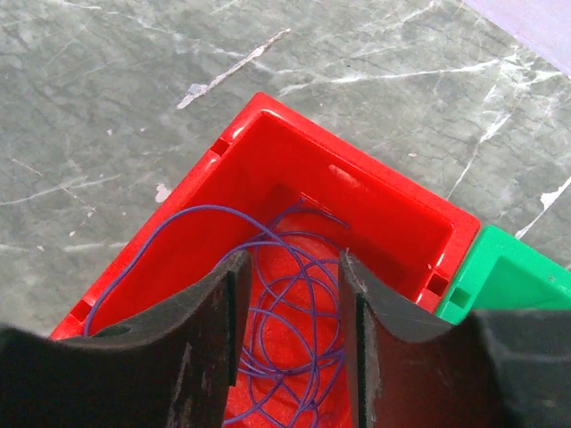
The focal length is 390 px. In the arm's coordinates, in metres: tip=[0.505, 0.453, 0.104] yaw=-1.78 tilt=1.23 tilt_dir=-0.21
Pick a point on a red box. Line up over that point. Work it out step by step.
Red box: at (275, 162)
Going straight down, the gripper lands at: (301, 295)
Offset right in the image: about -0.013 m
Offset up in the image: about 0.068 m
Image right, in the arm's axes = (cos(yaw), sin(yaw)) = (cos(-1.78), sin(-1.78)) = (-0.208, -0.978)
Image up, in the arm's axes = (-sin(yaw), cos(yaw)) = (0.978, -0.208)
Move = offset right * image right + offset up * image up = -0.013 * (-0.208, -0.978) + 0.068 * (0.978, -0.208) = (0.069, -0.001) m
Target = tip + move = (0.505, 0.453) + (0.069, -0.001) = (0.574, 0.452) m
Distance to move = sqrt(0.069^2 + (-0.001)^2) = 0.069 m
Lined up before moving (within 0.02 m)? 0.069 >= 0.02, so no
